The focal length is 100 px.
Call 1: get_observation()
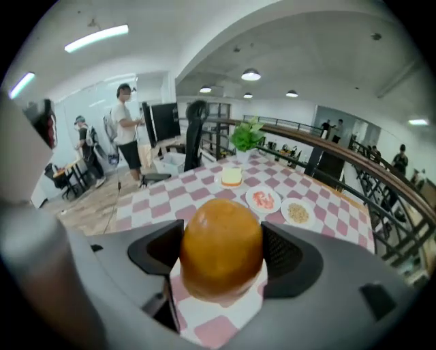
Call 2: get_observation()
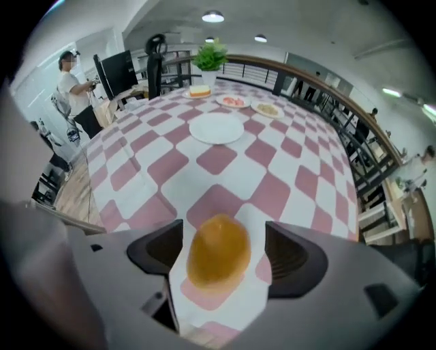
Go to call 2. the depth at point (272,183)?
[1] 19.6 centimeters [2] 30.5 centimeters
[1]

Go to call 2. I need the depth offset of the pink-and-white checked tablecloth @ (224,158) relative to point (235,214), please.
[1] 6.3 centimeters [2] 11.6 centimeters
[1]

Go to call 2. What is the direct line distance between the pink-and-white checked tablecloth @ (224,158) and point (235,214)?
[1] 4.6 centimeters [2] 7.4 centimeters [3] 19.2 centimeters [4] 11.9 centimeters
[4]

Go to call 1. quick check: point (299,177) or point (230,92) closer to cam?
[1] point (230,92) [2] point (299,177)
[2]

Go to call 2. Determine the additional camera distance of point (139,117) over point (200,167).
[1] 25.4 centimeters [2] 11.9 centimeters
[2]

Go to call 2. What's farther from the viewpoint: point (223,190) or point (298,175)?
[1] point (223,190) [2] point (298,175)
[2]

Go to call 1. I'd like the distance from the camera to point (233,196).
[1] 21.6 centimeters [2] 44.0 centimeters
[2]

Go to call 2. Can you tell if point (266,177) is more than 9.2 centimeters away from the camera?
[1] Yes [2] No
[1]

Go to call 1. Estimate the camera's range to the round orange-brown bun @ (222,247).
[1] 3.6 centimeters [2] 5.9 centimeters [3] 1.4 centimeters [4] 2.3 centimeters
[2]

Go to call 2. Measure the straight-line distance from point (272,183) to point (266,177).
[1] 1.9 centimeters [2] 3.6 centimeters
[1]

